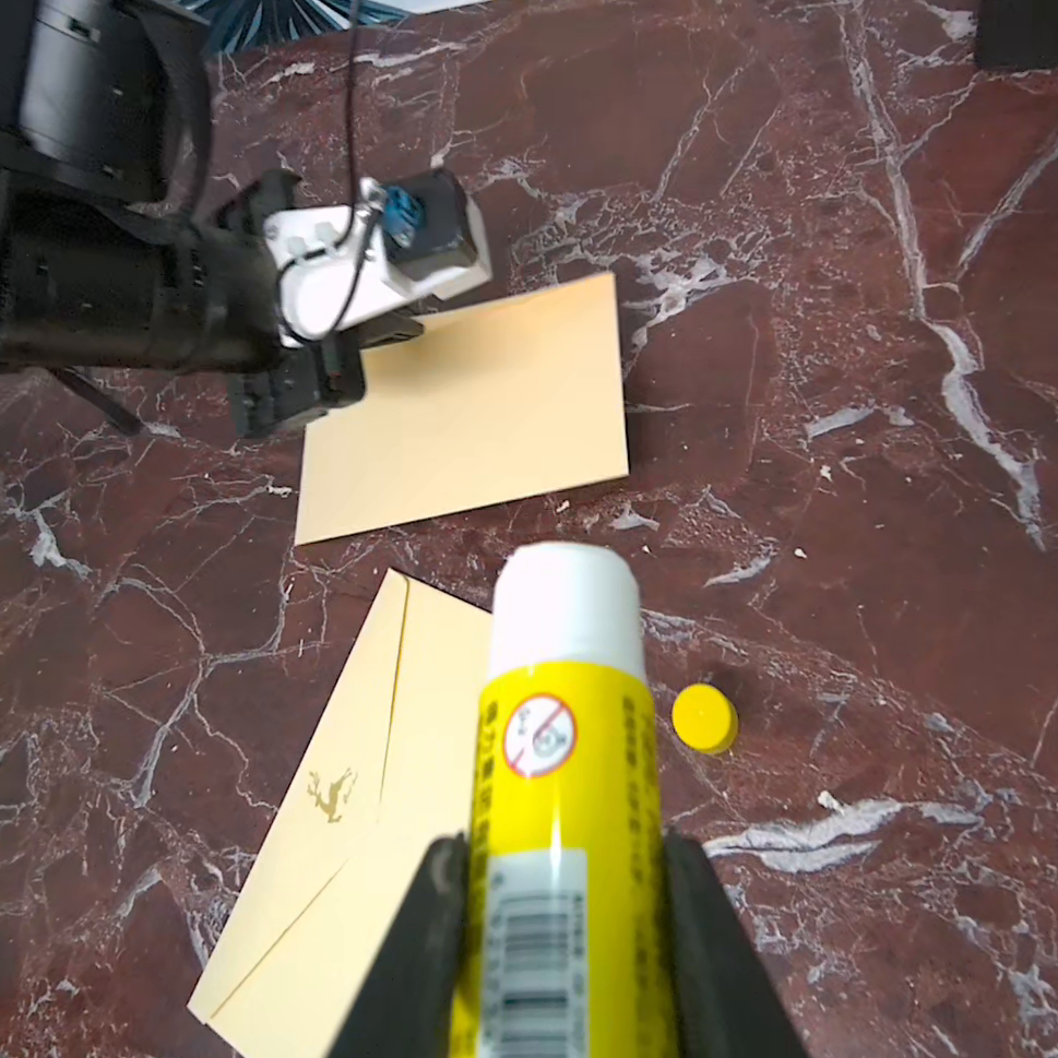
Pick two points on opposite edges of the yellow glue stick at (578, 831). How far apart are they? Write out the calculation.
Actual size ~ 2.3 cm
Opposite edges: (471, 831), (660, 831)
Size in the image = 660 - 471 = 189 px
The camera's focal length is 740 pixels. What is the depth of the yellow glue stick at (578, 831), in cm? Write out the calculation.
Distance = focal length * actual size / size in the image = 740 * 2.3 / 189 = 9.0 cm
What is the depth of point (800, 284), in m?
0.406
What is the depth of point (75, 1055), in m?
0.378
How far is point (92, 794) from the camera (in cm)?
43.4
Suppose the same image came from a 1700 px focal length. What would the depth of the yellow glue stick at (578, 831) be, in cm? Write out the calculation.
Distance = focal length * actual size / size in the image = 1700 * 2.3 / 189 = 20.7 cm
